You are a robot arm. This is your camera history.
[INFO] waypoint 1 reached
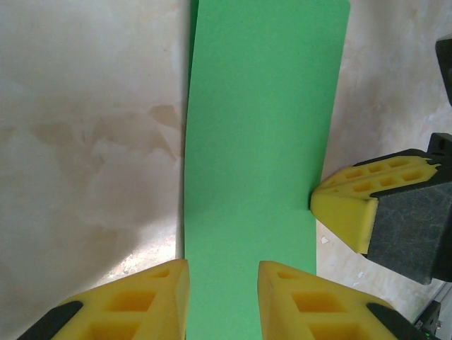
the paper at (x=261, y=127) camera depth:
5.2 in
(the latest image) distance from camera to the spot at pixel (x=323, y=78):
6.2 in
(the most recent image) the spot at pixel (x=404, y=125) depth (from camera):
9.7 in
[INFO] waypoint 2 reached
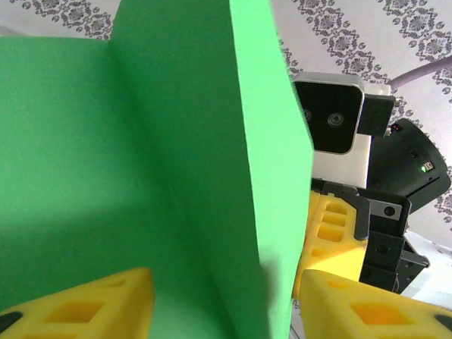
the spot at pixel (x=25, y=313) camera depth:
2.5 in
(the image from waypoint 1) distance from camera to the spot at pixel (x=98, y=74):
3.4 in
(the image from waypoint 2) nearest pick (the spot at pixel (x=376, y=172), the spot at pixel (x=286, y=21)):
The spot at pixel (x=376, y=172)
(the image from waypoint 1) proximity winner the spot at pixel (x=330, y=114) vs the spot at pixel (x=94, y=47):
The spot at pixel (x=94, y=47)
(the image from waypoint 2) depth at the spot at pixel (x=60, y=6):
21.9 in
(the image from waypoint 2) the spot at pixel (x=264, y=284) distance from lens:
3.6 in
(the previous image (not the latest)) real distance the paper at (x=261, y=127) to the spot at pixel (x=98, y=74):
3.0 in
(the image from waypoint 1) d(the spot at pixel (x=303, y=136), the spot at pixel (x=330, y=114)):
1.1 in
